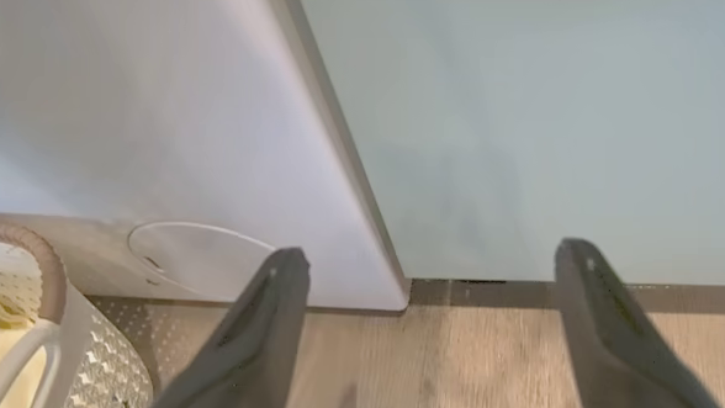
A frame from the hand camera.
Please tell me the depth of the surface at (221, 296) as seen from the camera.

43.9 centimeters

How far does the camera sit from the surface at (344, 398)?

41.7 centimeters

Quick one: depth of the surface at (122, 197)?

33.3 centimeters

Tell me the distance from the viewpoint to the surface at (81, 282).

45.3 centimeters

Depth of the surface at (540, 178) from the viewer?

25.6 centimeters

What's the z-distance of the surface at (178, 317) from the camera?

48.6 centimeters

